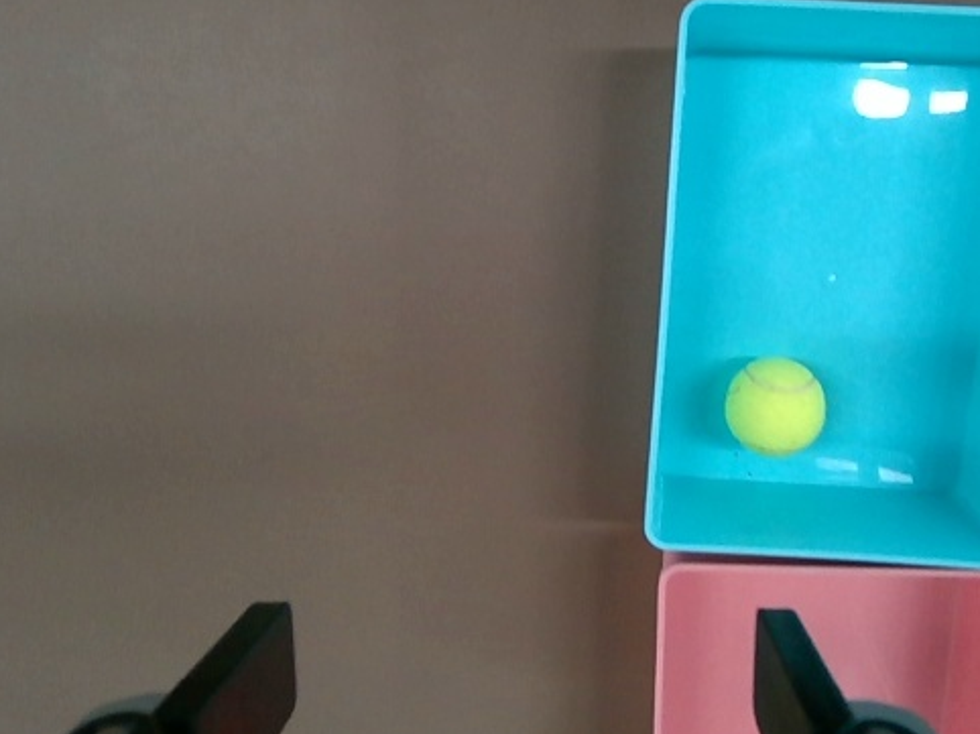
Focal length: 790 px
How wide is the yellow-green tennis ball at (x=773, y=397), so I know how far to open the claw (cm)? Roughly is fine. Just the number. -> 6
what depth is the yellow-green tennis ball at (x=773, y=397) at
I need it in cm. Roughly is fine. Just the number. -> 50
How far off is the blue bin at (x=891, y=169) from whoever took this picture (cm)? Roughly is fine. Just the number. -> 52
